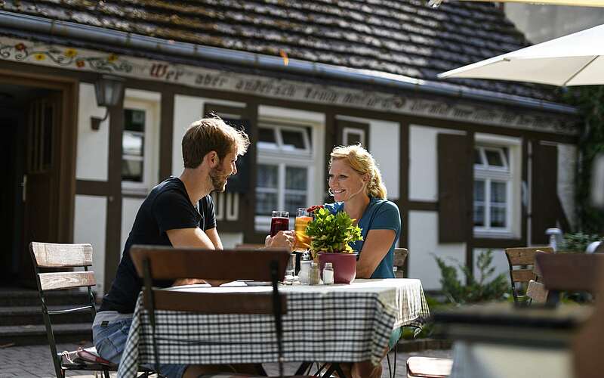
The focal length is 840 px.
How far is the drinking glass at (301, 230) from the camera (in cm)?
400.4
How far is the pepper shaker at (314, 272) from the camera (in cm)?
369.5
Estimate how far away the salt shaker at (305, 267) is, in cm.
373.6
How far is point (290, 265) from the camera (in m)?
4.039
